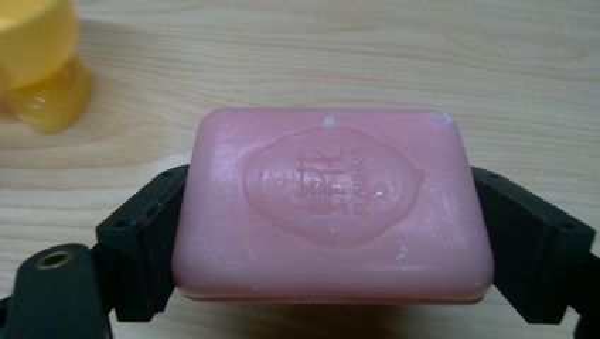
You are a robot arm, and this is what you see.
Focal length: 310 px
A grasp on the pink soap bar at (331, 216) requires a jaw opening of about 4.9 centimeters.
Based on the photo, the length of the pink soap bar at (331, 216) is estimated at 7.3 centimeters.
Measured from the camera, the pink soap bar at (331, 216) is 7.2 centimeters away.
